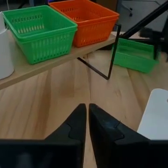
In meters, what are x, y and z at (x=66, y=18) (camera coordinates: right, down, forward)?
(-0.036, -0.132, 0.303)

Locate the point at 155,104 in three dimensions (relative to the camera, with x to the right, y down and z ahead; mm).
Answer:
(163, 48, 353)

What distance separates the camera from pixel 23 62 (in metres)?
0.29

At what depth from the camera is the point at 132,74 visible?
0.53 m

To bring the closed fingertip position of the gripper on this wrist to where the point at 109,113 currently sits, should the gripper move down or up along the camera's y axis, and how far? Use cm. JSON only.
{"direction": "down", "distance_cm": 5.6}

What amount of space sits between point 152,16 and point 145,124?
0.41 m

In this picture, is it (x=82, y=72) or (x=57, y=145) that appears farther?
(x=82, y=72)

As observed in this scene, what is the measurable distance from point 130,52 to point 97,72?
0.18m

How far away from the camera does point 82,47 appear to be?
0.35m

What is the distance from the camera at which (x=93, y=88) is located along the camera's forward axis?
1.523 feet

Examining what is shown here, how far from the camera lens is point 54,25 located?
13.93 inches

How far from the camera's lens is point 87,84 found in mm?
477

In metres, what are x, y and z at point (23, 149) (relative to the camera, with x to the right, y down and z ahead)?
(-0.013, 0.015, 0.032)

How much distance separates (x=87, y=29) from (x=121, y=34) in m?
0.36

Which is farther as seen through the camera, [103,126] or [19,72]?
[19,72]

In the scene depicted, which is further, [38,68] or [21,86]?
[21,86]

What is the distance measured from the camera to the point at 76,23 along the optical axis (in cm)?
29.0

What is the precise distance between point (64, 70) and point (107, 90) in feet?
0.55

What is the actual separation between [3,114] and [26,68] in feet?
0.57

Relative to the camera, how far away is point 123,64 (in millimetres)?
553

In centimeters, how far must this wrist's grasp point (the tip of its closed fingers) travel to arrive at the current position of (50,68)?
21.2

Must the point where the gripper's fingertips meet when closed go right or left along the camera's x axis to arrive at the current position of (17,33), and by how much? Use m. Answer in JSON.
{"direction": "left", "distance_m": 0.113}

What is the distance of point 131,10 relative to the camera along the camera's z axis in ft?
11.59

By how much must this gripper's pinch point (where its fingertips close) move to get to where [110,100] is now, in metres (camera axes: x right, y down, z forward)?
(0.070, 0.027, 0.323)

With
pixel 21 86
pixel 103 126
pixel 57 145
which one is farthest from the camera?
pixel 21 86

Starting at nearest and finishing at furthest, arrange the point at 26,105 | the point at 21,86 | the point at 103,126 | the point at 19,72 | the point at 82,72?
the point at 103,126 < the point at 19,72 < the point at 26,105 < the point at 21,86 < the point at 82,72

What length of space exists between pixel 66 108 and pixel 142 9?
3934mm
